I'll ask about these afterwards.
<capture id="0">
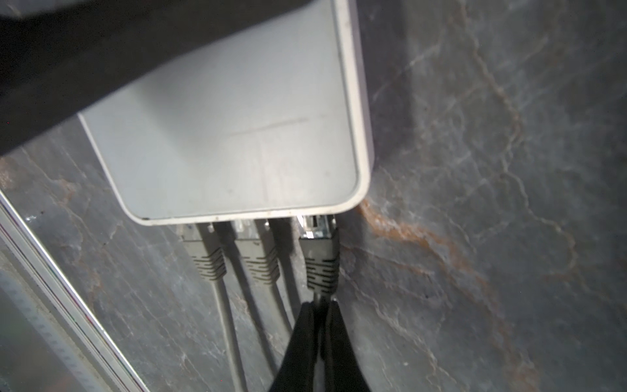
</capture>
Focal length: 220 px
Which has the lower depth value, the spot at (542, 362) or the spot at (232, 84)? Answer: spot at (232, 84)
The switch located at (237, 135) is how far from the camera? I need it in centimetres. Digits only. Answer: 6.9
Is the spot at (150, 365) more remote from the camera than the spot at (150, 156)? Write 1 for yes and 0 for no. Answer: 1
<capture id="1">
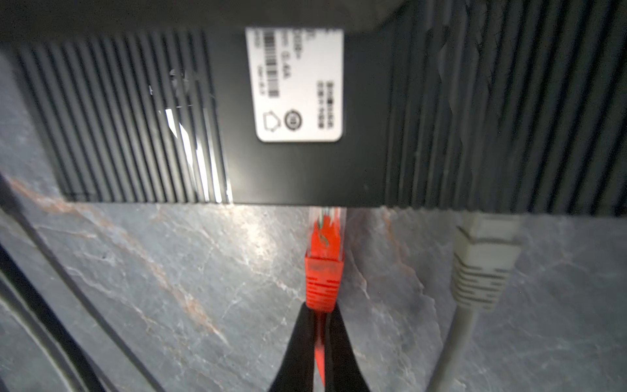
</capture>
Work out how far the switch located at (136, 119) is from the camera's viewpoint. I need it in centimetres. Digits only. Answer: 5.3
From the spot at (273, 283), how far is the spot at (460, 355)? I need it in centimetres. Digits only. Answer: 8.7
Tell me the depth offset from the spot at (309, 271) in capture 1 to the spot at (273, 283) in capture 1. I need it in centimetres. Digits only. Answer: 2.1
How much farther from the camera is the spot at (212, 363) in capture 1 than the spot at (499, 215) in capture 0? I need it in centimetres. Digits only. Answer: 4.9
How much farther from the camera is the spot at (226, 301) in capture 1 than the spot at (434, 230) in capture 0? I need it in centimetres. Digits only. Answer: 2.6
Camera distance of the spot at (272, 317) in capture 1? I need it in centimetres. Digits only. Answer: 10.4
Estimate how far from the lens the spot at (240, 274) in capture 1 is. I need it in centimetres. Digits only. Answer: 9.9
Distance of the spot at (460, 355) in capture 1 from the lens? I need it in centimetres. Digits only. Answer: 9.7
